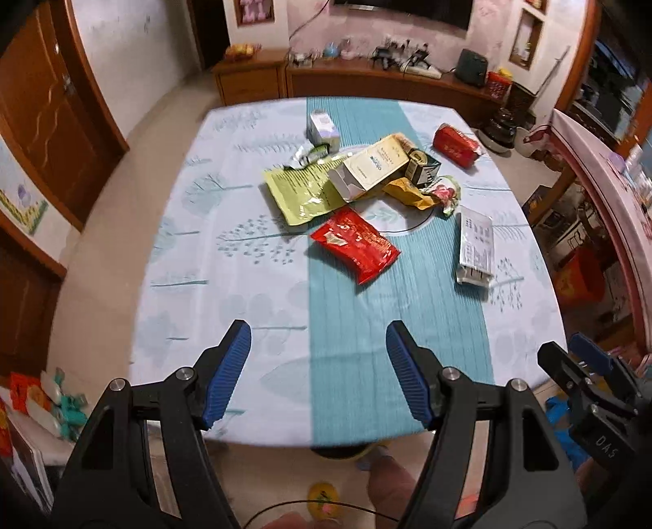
Q: How far away from the viewer does pixel (482, 414) sit?
A: 64 millimetres
Q: How far away from the viewer does pixel (484, 103) sit?
A: 1507 millimetres
Q: How far away from the viewer does pixel (260, 378) sit?
A: 258 millimetres
